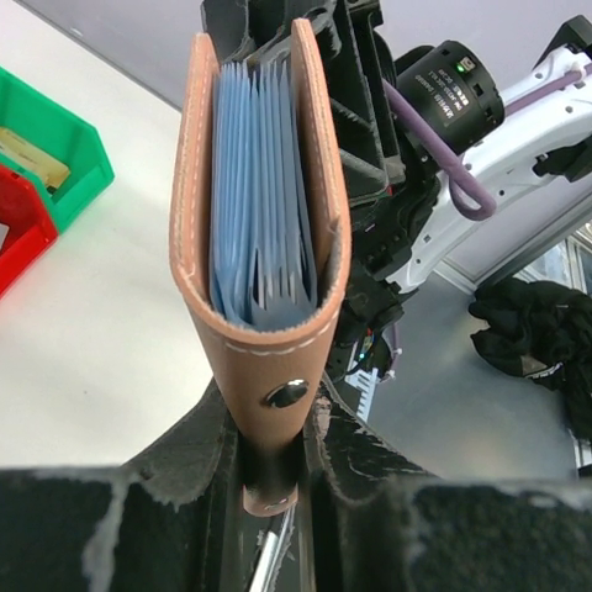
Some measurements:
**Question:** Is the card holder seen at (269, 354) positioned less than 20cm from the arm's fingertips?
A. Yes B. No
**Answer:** A.

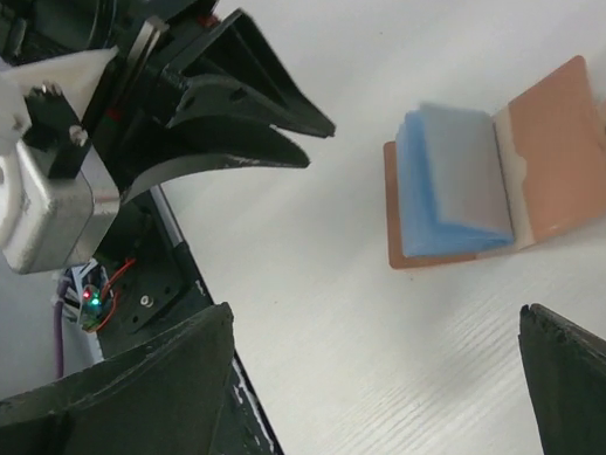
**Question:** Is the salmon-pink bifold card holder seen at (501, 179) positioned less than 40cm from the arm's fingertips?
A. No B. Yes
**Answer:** B.

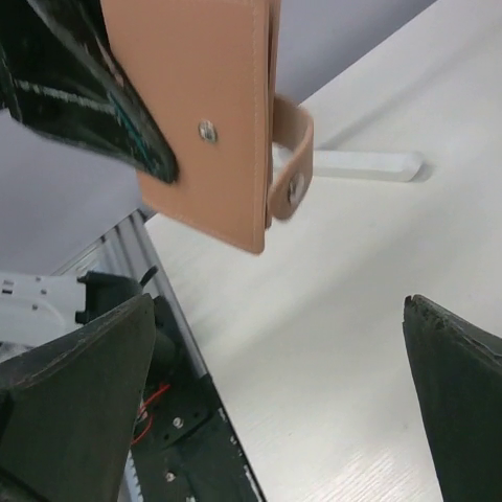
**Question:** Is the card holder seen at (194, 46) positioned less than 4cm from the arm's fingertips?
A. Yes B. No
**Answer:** B.

